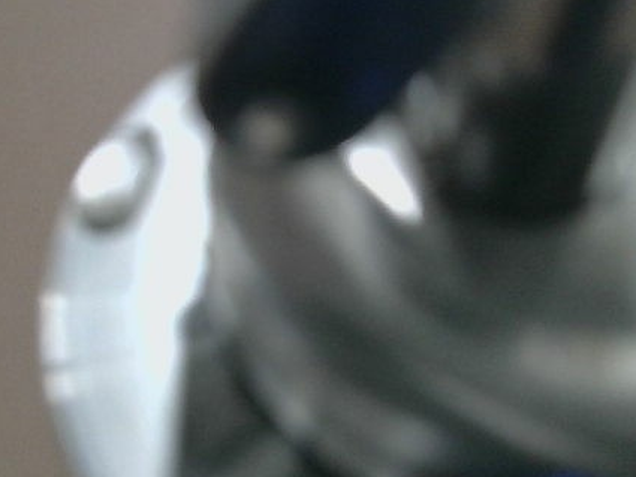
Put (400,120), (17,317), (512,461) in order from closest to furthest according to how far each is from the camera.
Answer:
(512,461) < (400,120) < (17,317)

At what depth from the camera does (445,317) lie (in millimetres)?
164

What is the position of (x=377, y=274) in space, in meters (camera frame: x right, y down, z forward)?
(0.015, 0.009, 0.170)

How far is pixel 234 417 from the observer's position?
15.5cm

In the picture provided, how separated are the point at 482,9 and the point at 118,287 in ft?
0.354

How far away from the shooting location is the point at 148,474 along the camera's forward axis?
14.7 cm

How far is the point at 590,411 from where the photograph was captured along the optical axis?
0.149m

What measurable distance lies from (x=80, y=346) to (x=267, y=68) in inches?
3.42

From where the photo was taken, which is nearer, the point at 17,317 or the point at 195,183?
the point at 195,183

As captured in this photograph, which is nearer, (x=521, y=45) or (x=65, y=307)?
(x=521, y=45)

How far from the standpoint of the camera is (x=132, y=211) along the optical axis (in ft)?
0.604

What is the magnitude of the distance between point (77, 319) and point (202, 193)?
47 mm

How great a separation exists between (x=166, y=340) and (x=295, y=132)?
64 millimetres

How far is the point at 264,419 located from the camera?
15.6 centimetres

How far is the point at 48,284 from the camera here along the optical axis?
23.8 cm

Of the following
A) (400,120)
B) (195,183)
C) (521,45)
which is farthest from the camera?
(195,183)

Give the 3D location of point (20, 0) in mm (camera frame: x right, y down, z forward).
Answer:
(-143, -114, 328)

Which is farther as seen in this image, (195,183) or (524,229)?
(195,183)

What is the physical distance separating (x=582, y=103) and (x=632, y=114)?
1.7cm

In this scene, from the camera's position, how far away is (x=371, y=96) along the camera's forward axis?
12.6cm

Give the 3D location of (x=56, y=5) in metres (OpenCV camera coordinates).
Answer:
(-0.125, -0.112, 0.328)

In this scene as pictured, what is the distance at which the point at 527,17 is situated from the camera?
0.119m

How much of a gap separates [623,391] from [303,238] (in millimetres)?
81
